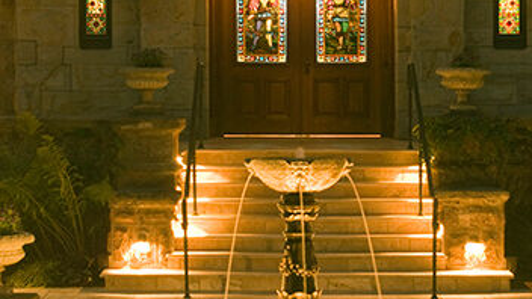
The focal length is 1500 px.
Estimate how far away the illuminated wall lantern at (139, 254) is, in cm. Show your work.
Edges: (122, 256), (162, 256)
Real size: about 37.7 cm
Size in pixels = 162 - 122 = 40 px
Distance from the camera = focal length * real size / size in pixels = 1500 * 37.7 / 40 = 1413.8 cm
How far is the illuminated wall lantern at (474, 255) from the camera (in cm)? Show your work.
Edges: (473, 242), (473, 268)
Real size: about 24.9 cm
Size in pixels = 268 - 242 = 26 px
Distance from the camera = focal length * real size / size in pixels = 1500 * 24.9 / 26 = 1436.5 cm
